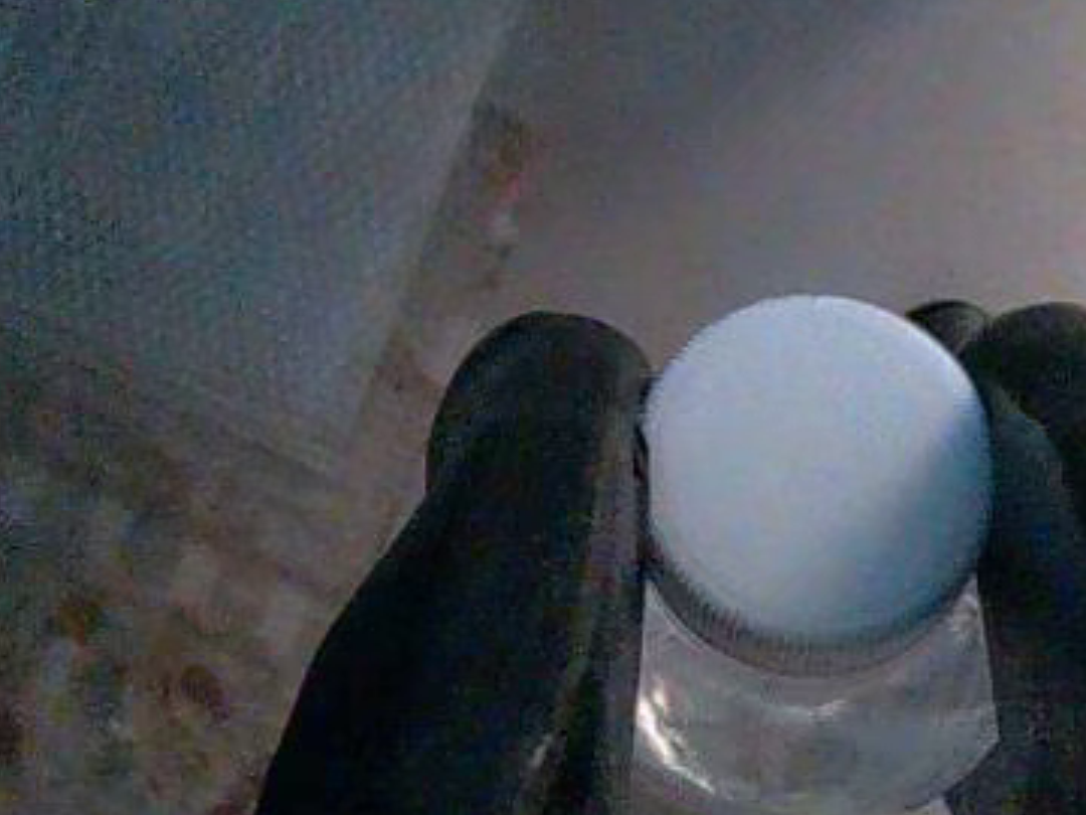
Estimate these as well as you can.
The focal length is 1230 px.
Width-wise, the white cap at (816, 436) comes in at 24 millimeters.
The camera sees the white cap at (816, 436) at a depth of 87 millimeters.
